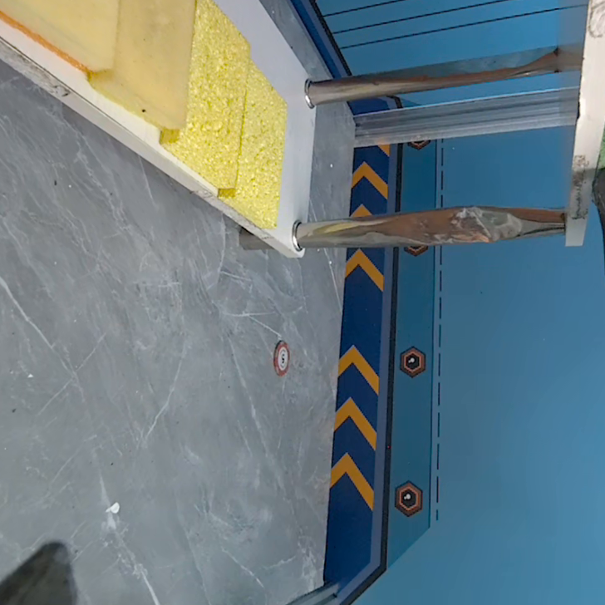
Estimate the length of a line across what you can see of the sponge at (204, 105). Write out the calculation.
Real size ≈ 12.4 cm
Endpoints: (197, 173), (216, 5)
Apparent size = √((216 − 197)² + (173 − 5)²) = 169 px
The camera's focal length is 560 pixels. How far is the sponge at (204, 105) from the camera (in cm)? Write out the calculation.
Depth = focal length × real size ÷ apparent size = 560 × 12.4 ÷ 169 = 41.1 cm
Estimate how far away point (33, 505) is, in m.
0.36
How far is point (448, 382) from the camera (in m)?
0.90
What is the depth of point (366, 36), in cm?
87.1
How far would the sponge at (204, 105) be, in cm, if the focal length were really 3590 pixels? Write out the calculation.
Depth = focal length × real size ÷ apparent size = 3590 × 12.4 ÷ 169 = 263.4 cm
